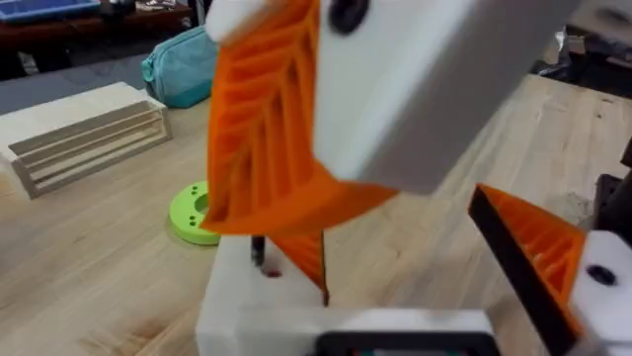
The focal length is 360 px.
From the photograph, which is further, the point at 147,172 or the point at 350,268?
the point at 147,172

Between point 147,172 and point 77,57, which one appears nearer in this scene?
point 147,172

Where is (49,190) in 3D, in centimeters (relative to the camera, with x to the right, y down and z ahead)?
(-30.4, 1.0, 41.5)

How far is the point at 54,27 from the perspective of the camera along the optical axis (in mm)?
1199

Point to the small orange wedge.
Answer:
(308, 259)

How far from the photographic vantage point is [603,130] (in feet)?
2.084

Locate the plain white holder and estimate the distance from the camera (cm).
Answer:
(227,296), 14.4 cm

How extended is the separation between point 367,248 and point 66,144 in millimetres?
374

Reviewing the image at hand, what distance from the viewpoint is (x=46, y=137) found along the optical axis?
0.419 metres

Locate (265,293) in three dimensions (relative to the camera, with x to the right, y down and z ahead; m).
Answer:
(-0.020, 0.045, 0.146)

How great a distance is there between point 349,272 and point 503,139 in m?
0.389

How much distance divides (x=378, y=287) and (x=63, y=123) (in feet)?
1.361

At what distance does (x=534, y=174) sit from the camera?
511mm

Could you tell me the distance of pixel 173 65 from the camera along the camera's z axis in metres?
0.567

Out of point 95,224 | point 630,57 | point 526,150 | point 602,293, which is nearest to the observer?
point 602,293

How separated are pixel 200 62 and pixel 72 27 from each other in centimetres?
95.1

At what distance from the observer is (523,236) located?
0.400 ft

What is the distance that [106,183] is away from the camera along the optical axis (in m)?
0.434

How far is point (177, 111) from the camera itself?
23.07 inches
